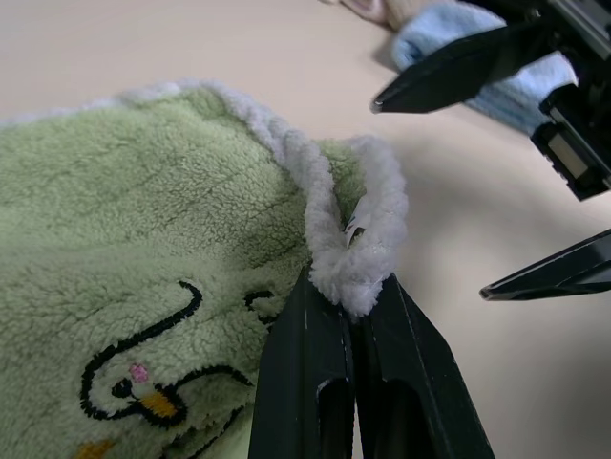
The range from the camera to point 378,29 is 16 inches.
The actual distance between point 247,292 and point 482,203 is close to 8 inches.
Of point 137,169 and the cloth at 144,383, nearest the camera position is the cloth at 144,383.
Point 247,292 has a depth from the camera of 4 inches.
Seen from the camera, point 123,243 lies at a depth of 4 inches.
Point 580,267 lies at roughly 4 inches from the camera.
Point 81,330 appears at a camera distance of 3 inches.
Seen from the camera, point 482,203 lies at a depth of 10 inches.
